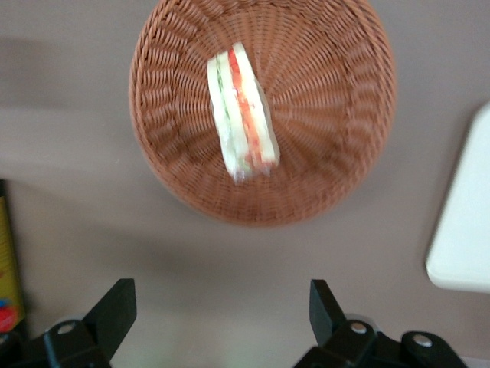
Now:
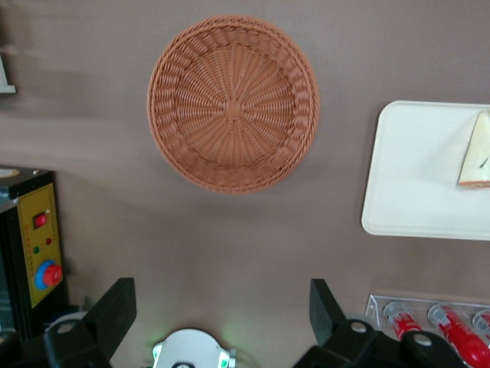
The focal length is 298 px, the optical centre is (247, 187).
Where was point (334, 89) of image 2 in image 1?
[412, 80]
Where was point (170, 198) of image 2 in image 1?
[163, 223]
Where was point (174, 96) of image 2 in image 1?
[172, 82]
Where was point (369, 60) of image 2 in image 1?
[473, 36]
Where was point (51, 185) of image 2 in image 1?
[2, 199]
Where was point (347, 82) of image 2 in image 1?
[433, 70]
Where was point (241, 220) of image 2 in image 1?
[260, 256]
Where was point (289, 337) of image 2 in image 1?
out of view
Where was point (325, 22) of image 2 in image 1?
out of view
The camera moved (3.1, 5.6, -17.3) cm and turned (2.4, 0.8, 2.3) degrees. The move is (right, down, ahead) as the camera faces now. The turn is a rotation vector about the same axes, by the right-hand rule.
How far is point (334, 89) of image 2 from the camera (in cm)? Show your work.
Same point in image 1: (412, 80)
Lens distortion: small
Corrected for the turn = (412, 80) rotated by (-2.4, -0.8, -2.3) degrees = (400, 88)
Parallax in x = 400 - 334 = 66 px
Pixels from centre = 400 - 247 = 153 px
Depth = (focal length * move right - pixels from centre * move ahead) / parallax = (298 * 3.1 - 153 * (-17.3)) / 66 = (923.8 - (-2646.9)) / 66 = 3570.7 / 66 = 54.1 cm
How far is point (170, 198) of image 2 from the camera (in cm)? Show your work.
Same point in image 1: (163, 223)
Lens distortion: small
Corrected for the turn = (163, 223) rotated by (-2.4, -0.8, -2.3) degrees = (160, 239)
Parallax in y = 239 - 198 = 41 px
Pixels from centre = 239 - 187 = 52 px
Depth = (focal length * move down - pixels from centre * move ahead) / parallax = (298 * 5.6 - 52 * (-17.3)) / 41 = (1668.8 - (-899.6)) / 41 = 2568.4 / 41 = 62.6 cm
